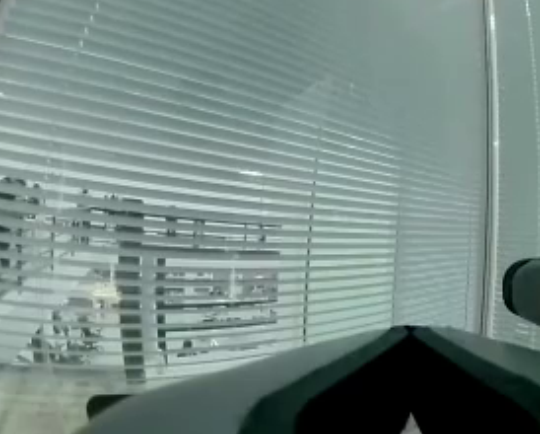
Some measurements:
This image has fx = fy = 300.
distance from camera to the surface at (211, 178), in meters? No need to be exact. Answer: About 0.48 m
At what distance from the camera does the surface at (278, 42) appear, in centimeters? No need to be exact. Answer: About 50 cm
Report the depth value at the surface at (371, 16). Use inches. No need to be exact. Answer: About 22 in
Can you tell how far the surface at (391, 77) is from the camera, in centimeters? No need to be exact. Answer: About 58 cm
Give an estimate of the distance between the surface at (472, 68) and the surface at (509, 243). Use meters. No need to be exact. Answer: About 0.58 m
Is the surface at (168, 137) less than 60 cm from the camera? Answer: Yes
